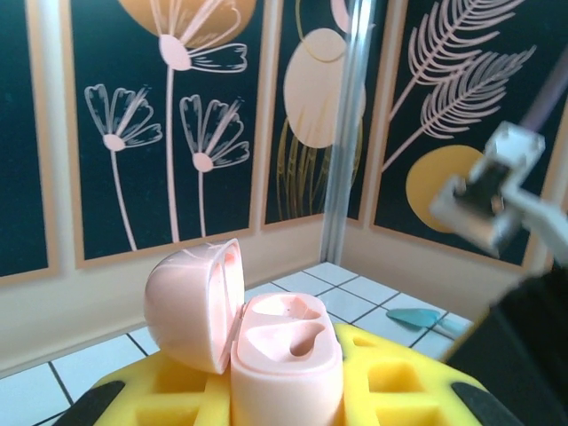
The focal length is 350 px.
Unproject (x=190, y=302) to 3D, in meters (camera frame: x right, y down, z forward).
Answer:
(-0.017, 0.016, 0.063)

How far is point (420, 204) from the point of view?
75.4 cm

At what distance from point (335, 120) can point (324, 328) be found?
2.672 ft

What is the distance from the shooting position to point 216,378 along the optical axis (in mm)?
65

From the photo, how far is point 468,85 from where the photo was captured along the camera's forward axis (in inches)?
26.13

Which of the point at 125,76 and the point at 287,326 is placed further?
the point at 125,76

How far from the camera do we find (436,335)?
23.07 inches

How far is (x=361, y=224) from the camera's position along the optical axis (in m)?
0.863

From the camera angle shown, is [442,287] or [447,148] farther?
[442,287]

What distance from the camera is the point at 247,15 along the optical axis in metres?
0.589

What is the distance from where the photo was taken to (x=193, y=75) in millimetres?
546

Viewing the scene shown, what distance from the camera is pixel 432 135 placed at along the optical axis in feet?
2.369

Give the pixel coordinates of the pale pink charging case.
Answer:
[288,356]

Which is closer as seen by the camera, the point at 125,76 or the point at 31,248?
the point at 31,248

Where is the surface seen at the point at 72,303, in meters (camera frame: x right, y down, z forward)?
(-0.297, 0.124, 0.491)

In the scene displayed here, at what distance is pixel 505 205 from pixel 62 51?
48.5cm

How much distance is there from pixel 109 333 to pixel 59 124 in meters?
0.309

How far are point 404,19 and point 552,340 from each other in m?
0.759
